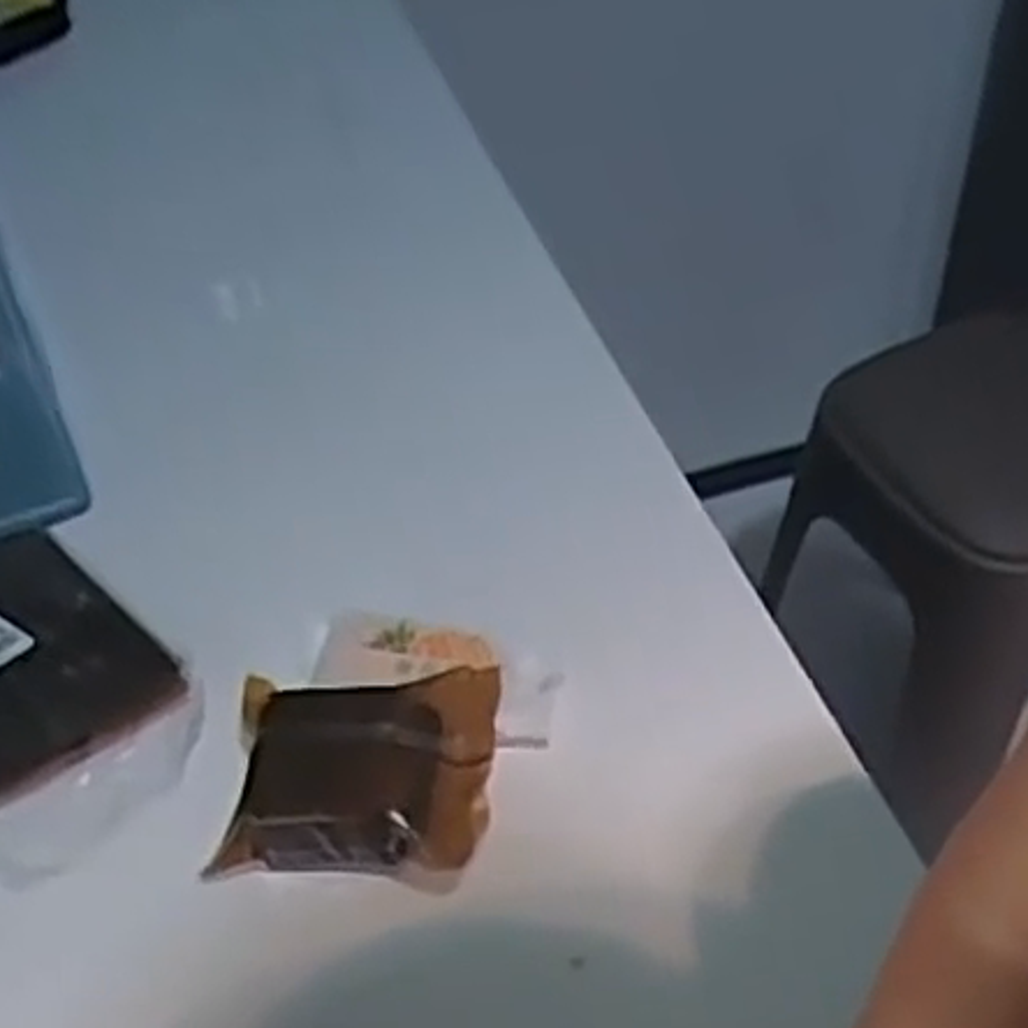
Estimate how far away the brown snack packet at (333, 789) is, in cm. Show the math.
Opposite edges: (203, 878), (500, 670)
Physical size: about 14.6 cm
Apparent size = sqrt((500 - 203)^2 + (878 - 670)^2) = 363 px
Focal length: about 1500 px
Distance = focal length * physical size / apparent size = 1500 * 14.6 / 363 = 60.3 cm
